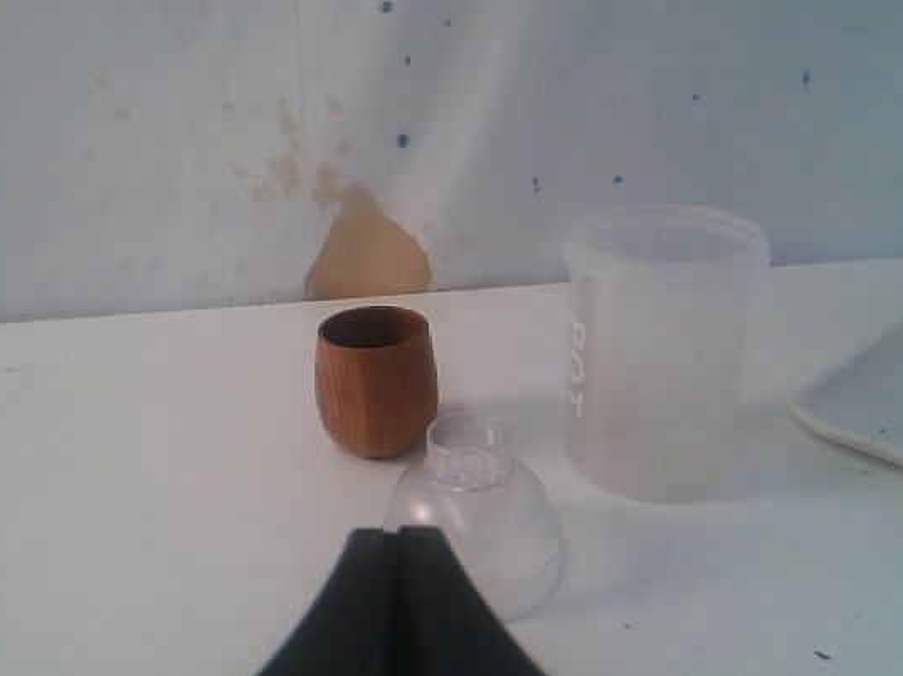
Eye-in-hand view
Q1. open gripper how much for the brown wooden cup @ [377, 397]?
A1. Roughly 7.2 cm.

Q2. What depth would a depth sensor at the camera report for the frosted translucent cup @ [665, 276]?
A2. Its depth is about 38.8 cm.

Q3. In the real world, how long is the frosted translucent cup @ [665, 276]?
A3. 15.9 cm end to end.

Q4. Tell me the distance between the camera and the brown wooden cup @ [377, 397].
A4. Depth: 47.3 cm.

